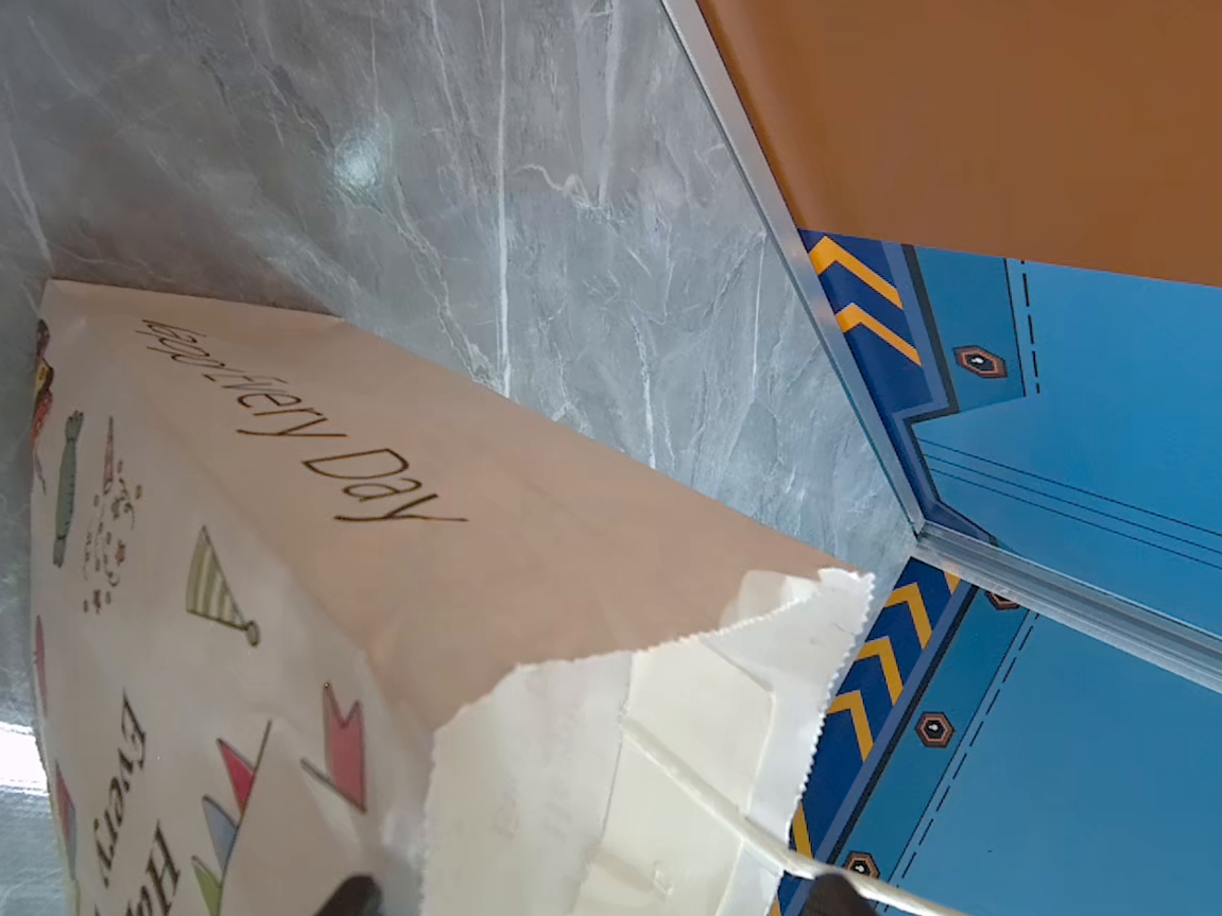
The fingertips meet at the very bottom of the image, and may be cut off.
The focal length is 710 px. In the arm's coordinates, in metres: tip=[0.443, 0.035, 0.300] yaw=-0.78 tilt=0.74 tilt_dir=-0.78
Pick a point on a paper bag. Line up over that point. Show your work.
Paper bag: pixel (349, 567)
Where the gripper would land: (111, 390)
Error right in the image ≈ -0.005 m (measured in the arm's xy plane; from this camera angle, the point appears right of the landing spot)
Error up in the image ≈ 0.029 m (measured in the arm's xy plane; from this camera angle, the point appears below the landing spot)
Image right, in the arm's axes = (cos(yaw), sin(yaw)) = (cos(-0.78), sin(-0.78)) = (0.711, -0.703)
Image up, in the arm's axes = (-sin(yaw), cos(yaw)) = (0.703, 0.711)
Move = error right × image right + error up × image up = -0.005 × (0.711, -0.703) + 0.029 × (0.703, 0.711) = (0.017, 0.024) m
Target = tip + move = (0.443, 0.035) + (0.017, 0.024) = (0.460, 0.059) m
Length of the move = √(0.017² + 0.024²) = 0.029 m
Lined up before the move (within 0.02 m)? 0.029 ≥ 0.02, so no
